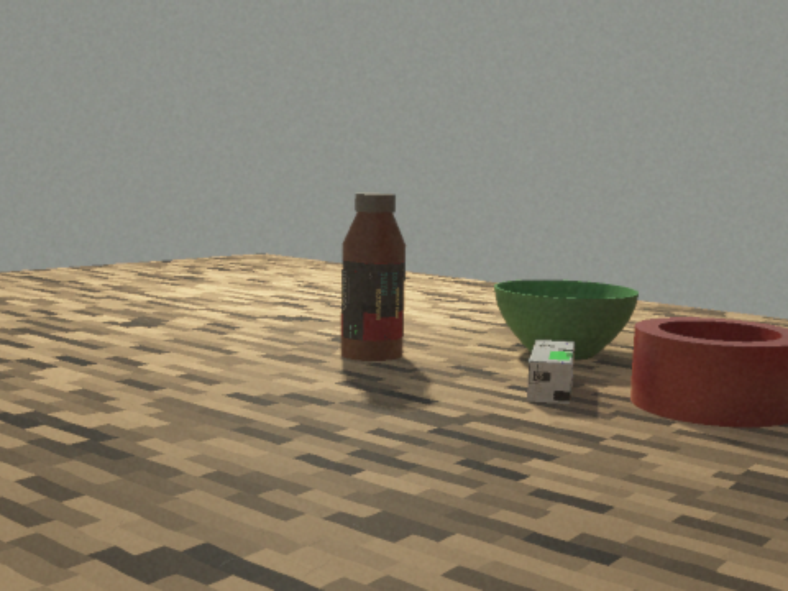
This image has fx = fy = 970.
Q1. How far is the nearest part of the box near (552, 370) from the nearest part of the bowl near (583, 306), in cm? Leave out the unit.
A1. 4

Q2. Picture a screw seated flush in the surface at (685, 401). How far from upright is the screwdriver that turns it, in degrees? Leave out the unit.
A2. 90

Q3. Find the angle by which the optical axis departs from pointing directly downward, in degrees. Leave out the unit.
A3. 82

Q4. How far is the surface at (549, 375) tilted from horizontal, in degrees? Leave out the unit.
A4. 90

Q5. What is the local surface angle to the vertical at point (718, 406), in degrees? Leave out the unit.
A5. 0

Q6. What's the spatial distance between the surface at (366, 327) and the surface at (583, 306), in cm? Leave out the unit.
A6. 16

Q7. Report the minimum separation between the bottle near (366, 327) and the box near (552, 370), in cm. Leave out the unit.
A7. 11

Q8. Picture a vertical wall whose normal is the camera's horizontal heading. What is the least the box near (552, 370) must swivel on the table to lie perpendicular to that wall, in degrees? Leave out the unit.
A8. 12

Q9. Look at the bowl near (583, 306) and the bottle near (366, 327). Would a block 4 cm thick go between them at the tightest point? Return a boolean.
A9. true

